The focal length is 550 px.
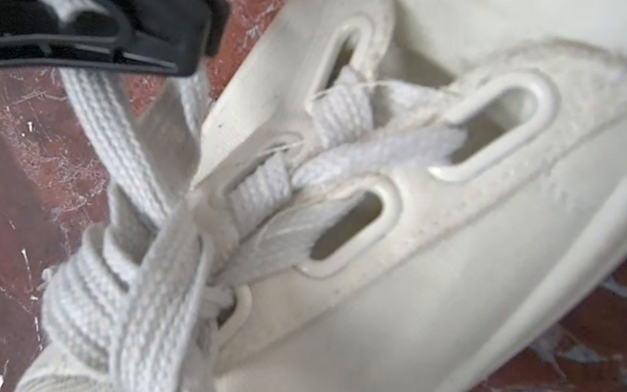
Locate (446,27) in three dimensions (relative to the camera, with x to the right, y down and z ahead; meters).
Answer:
(0.025, -0.032, 0.122)

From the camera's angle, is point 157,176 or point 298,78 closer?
point 157,176

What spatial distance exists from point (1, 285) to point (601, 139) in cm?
22.9

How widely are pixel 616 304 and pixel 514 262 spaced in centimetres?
5.2

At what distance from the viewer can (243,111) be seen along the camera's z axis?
0.143 m

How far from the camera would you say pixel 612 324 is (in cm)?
15.0

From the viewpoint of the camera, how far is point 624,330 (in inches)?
5.86

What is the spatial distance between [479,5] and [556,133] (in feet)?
0.092

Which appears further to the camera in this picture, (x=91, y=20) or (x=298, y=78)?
(x=298, y=78)

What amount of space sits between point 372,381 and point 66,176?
0.165m

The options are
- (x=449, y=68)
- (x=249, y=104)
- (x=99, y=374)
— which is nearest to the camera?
(x=99, y=374)

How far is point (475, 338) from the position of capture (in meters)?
0.115

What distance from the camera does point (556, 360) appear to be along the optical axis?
15.2cm

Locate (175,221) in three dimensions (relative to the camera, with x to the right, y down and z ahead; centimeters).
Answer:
(-2.7, 0.5, 10.1)

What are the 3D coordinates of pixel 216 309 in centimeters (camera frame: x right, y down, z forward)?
(-1.9, 2.0, 10.2)

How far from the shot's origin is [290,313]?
0.110 meters

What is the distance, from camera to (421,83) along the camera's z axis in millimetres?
123

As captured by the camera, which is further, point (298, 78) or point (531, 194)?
point (298, 78)

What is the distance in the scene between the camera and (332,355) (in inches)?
4.36

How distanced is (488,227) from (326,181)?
0.030m

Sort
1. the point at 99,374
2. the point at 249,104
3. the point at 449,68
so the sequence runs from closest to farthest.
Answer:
the point at 99,374 < the point at 449,68 < the point at 249,104

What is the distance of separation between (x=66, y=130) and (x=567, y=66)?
7.41 inches

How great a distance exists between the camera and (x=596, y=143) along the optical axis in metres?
0.109
